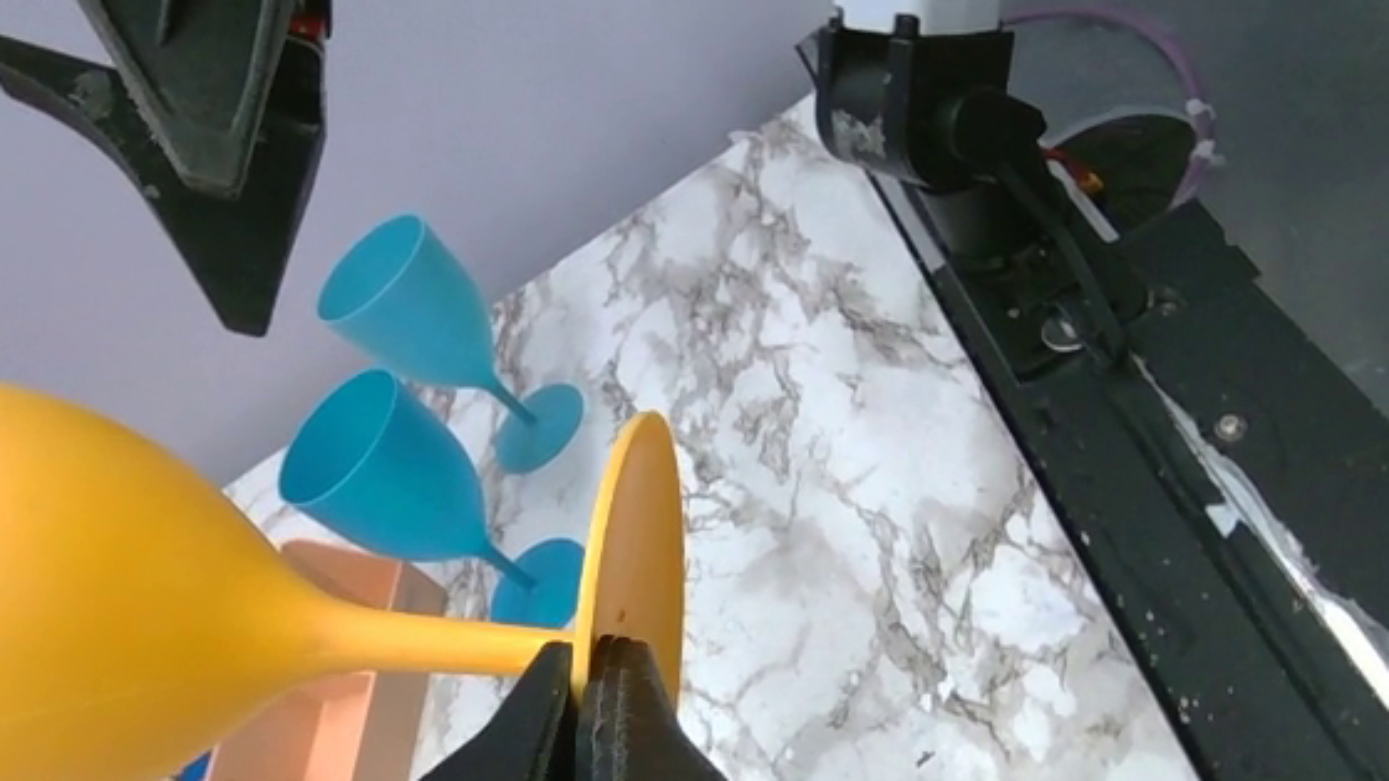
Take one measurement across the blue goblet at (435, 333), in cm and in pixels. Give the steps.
Actual size: about 18.3 cm
Endpoints: (352, 250), (557, 456)
Apparent size = sqrt((557 - 352)^2 + (456 - 250)^2) = 291 px
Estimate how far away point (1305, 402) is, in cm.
43.9
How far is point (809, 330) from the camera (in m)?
0.639
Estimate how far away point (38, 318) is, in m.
0.882
